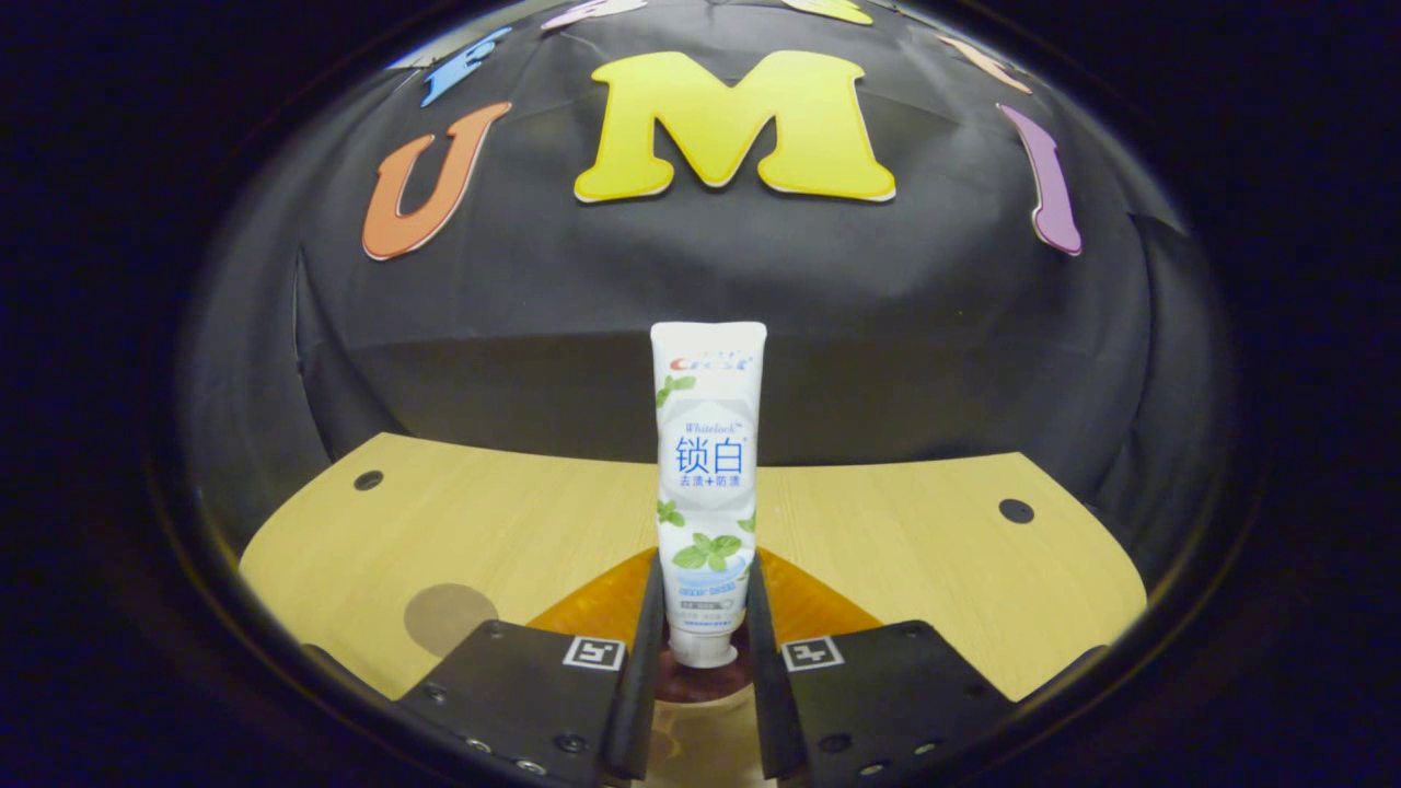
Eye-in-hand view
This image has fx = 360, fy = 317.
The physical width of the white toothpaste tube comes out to 31 mm.
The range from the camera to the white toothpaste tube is 107 mm.
